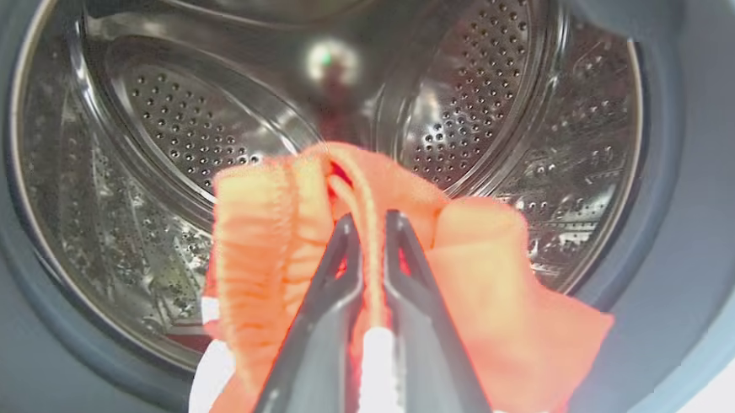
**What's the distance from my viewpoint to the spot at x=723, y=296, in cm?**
17.3 centimeters

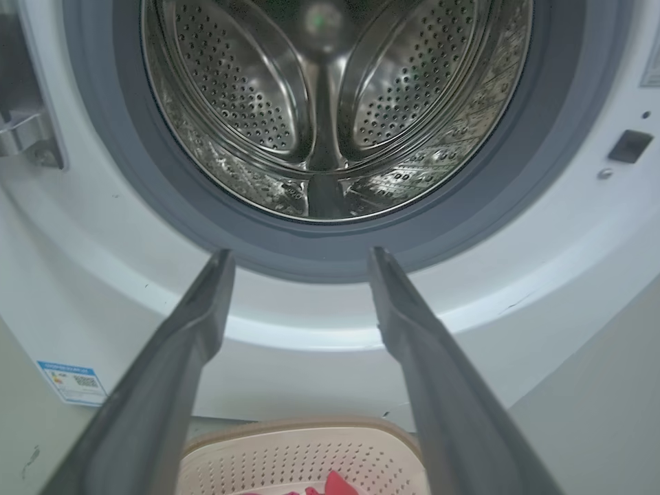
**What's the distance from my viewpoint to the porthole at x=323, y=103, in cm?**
59.3 centimeters

